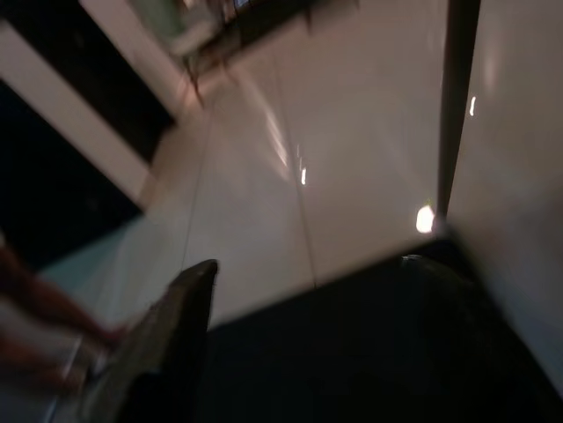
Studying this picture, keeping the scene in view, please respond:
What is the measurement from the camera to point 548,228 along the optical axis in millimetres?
827

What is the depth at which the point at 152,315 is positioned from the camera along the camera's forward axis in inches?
3.11

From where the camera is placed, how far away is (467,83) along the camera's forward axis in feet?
1.93

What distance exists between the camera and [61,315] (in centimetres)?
109.6

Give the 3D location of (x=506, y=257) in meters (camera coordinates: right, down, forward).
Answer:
(0.528, 0.122, 0.826)

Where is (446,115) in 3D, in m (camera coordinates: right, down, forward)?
(0.296, -0.162, 0.633)

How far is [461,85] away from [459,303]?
60.8cm

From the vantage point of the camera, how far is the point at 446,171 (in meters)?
0.74

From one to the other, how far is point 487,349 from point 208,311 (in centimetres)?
6.7

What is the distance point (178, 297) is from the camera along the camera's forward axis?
8.3 centimetres

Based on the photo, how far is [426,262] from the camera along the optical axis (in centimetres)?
10.2

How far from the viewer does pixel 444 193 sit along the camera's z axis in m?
0.86

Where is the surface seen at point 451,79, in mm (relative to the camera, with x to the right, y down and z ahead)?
(282, -207, 583)

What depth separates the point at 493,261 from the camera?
83.1 cm
